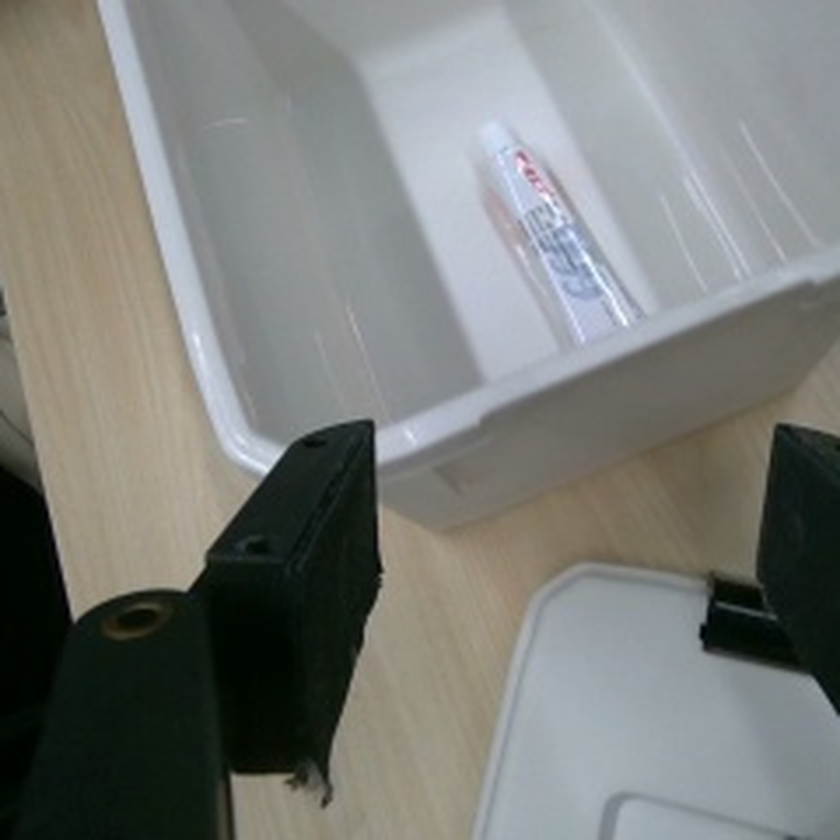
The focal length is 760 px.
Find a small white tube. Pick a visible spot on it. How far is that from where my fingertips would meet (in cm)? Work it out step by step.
Where the fingertips would meet: pixel (555, 478), depth: about 11.2 cm
Small white tube: pixel (596, 306), depth: about 27.8 cm
Forward = object depth - fingertip depth = 27.8 - 11.2 = 16.6 cm
Right of the fingertips: about 2.9 cm
Down from the fingertips: about -5.1 cm
Straight-line distance = sqrt(forward^2 + right^2 + down^2) = sqrt(16.6^2 + 2.9^2 + (-5.1)^2) = 17.6 cm
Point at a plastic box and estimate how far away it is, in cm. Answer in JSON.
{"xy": [278, 127], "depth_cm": 33.4}
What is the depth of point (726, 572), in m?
0.261
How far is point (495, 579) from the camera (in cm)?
27.1
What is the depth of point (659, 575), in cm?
24.7
